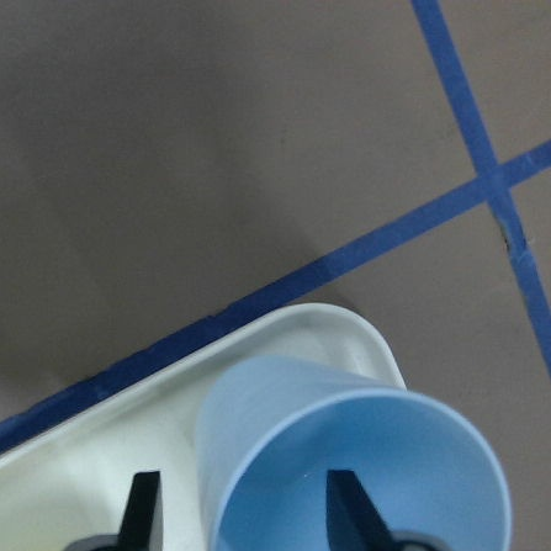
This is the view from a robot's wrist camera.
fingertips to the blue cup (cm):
2.9
